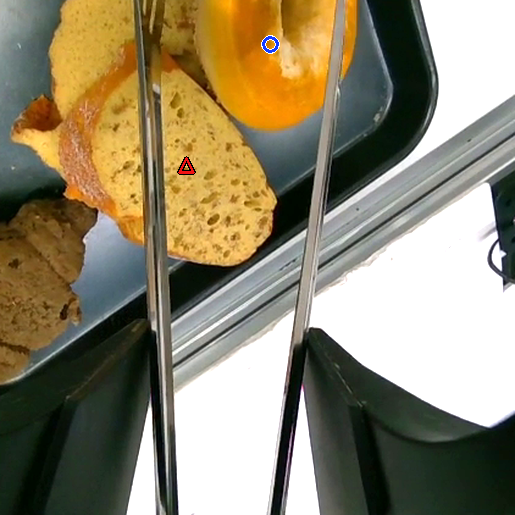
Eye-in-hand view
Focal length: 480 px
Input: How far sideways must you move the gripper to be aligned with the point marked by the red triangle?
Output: left: 2.2 cm
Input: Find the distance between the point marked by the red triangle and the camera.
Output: approximately 21.8 cm
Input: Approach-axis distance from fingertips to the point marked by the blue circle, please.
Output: approximately 10.9 cm
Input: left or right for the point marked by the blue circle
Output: right
